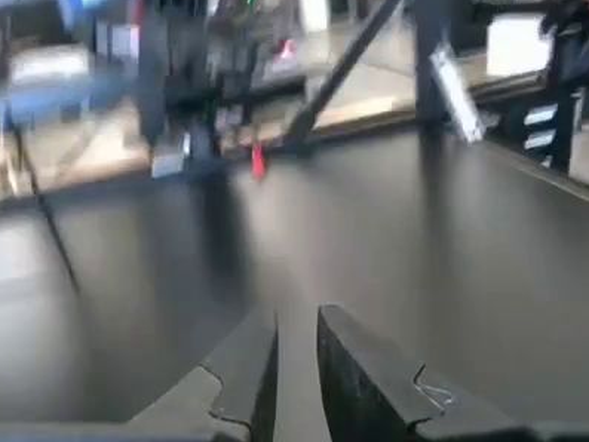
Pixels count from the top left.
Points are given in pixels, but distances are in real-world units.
Between pixel (51, 371) and pixel (281, 383), what's the distance?
About 17.5 centimetres, straight-line.
Distance from camera: which is greater, pixel (537, 331) or pixel (254, 193)?
Pixel (254, 193) is the farther one.
What is the true 3D distance from pixel (254, 193) to pixel (264, 202)?
They're about 3.6 centimetres apart.
In the actual world, pixel (285, 282) is how far from pixel (468, 113)?
Estimated: 44.9 centimetres.
How far does the camera sit from pixel (468, 113)?
About 71.5 centimetres from the camera.
Could you figure out which of pixel (264, 202) and pixel (281, 383) is farther away?
Farther: pixel (264, 202)
